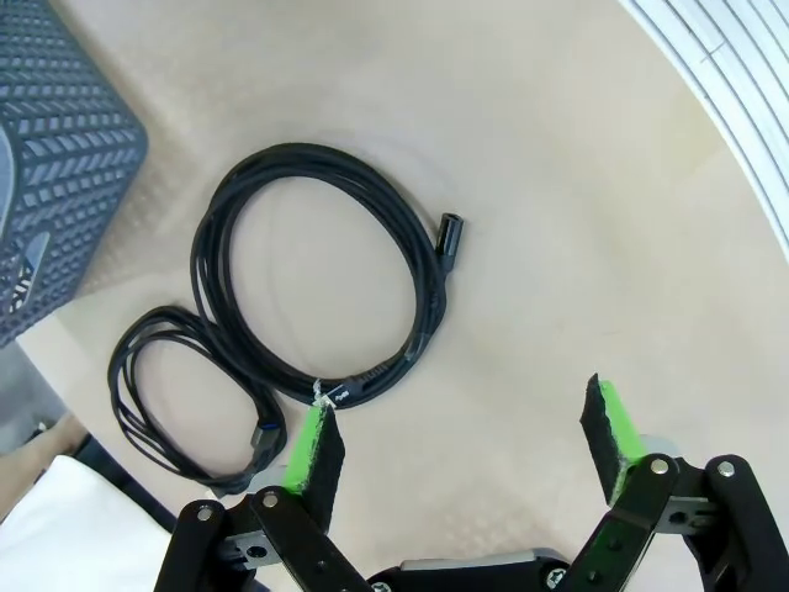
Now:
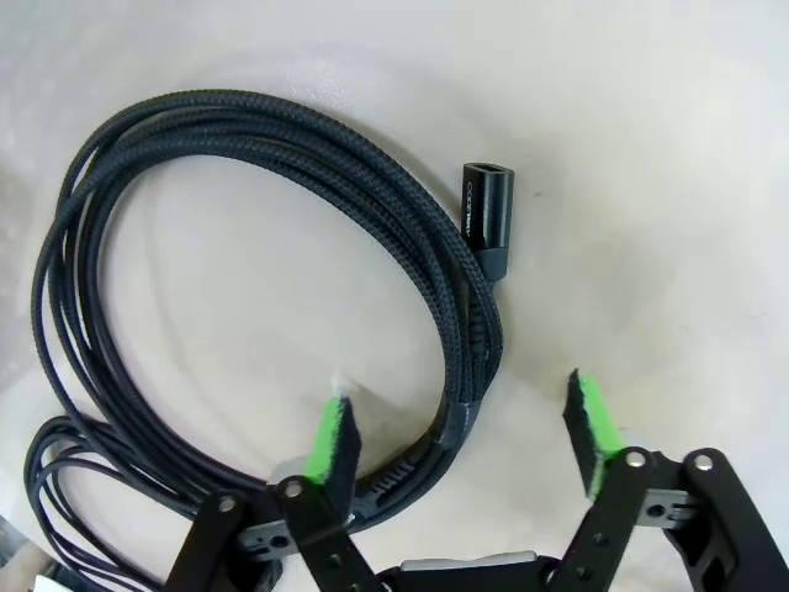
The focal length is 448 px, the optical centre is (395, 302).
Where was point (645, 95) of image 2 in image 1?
[547, 192]
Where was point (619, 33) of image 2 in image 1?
[539, 157]
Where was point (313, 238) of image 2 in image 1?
[363, 232]
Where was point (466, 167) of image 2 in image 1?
[443, 215]
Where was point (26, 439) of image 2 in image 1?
[121, 322]
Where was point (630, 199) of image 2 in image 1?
[529, 245]
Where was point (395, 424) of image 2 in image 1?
[383, 344]
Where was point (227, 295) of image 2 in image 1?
[310, 252]
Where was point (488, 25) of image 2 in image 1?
[470, 145]
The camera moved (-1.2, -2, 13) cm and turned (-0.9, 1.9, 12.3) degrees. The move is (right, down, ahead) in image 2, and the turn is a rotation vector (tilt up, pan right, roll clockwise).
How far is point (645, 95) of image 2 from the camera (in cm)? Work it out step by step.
Match in image 1: (547, 192)
Lens distortion: too large to triangulate
Depth ≈ 10.8 cm
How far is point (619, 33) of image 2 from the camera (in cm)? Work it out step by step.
Match in image 1: (539, 157)
Lens distortion: too large to triangulate
Depth ≈ 10.2 cm
